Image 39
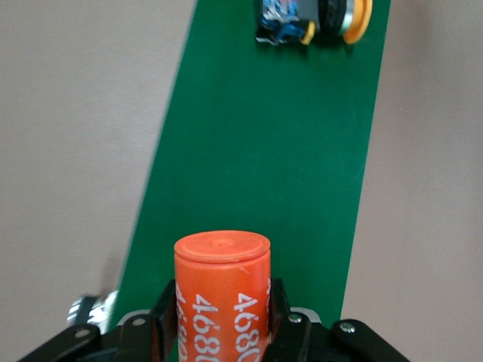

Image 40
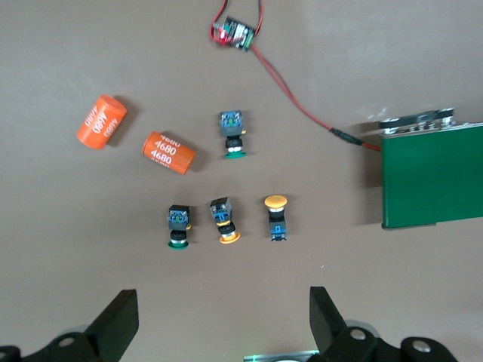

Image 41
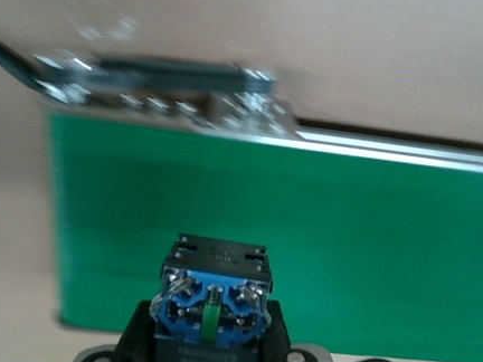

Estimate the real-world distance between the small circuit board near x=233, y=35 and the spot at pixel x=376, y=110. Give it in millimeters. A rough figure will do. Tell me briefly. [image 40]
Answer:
Estimated: 266 mm.
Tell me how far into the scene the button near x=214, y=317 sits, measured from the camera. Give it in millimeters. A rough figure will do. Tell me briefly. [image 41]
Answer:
I'd estimate 131 mm.
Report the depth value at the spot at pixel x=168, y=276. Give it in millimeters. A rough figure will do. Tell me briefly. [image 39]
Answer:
Approximately 182 mm.
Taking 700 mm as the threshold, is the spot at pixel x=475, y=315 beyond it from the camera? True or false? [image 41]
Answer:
False
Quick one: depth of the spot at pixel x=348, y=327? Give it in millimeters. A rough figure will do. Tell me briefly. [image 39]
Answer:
106 mm or so.
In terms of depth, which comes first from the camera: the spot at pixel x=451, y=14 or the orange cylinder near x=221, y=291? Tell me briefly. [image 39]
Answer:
The orange cylinder near x=221, y=291 is the nearer one.
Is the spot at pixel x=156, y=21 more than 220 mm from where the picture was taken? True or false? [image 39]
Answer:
True
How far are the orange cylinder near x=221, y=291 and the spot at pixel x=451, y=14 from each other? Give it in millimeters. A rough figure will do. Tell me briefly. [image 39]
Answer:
Best guess: 426 mm.
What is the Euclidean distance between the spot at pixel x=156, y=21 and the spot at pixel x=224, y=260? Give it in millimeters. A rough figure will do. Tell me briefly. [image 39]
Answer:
Estimated: 249 mm.
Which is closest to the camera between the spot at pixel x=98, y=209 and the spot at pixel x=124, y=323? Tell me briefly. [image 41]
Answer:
Pretty sure it's the spot at pixel x=98, y=209.
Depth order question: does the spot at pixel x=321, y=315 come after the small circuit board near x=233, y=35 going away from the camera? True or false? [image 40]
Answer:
False
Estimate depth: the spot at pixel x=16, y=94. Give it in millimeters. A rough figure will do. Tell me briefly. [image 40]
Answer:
It's roughly 499 mm from the lens.
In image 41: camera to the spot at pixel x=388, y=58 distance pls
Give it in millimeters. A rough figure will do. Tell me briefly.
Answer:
Looks like 279 mm.
